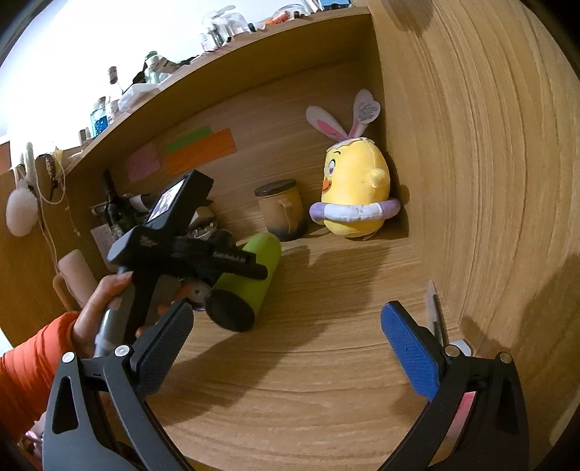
sensor-to-pixel x=231, y=403 distance - 168 mm
pixel x=266, y=423 depth value - 144 mm
depth of pixel x=224, y=313 - 246 mm
